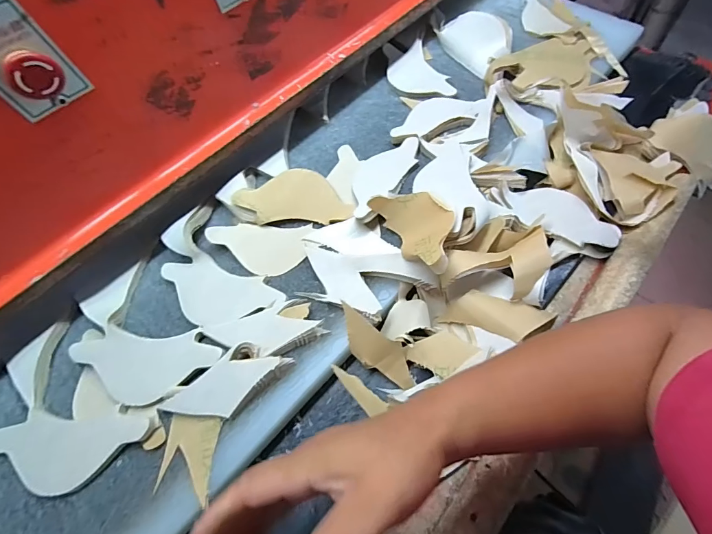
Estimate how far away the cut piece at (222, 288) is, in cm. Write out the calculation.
Opposite edges: (183, 314), (285, 295)
Real span ≈ 12.7 cm
Apparent span = √((285 − 183)² + (314 − 295)²) = 104 px
Focal length ≈ 380 px
Distance from the camera = focal length × real span ÷ apparent span = 380 × 12.7 ÷ 104 = 46.4 cm
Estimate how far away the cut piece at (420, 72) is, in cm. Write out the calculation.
Opposite edges: (415, 39), (455, 95)
Real span ≈ 11.7 cm
Apparent span = √((455 − 415)² + (95 − 39)²) = 69 px
Distance from the camera = focal length × real span ÷ apparent span = 380 × 11.7 ÷ 69 = 64.4 cm
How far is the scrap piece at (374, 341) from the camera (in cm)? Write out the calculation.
Opposite edges: (343, 304), (413, 385)
Real span ≈ 12.4 cm
Apparent span = √((413 − 343)² + (385 − 304)²) = 107 px
Distance from the camera = focal length × real span ÷ apparent span = 380 × 12.4 ÷ 107 = 44.0 cm
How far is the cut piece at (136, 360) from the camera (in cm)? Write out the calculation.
Opposite edges: (68, 348), (222, 355)
Real span ≈ 17.2 cm
Apparent span = √((222 − 68)² + (355 − 348)²) = 154 px
Distance from the camera = focal length × real span ÷ apparent span = 380 × 17.2 ÷ 154 = 42.4 cm
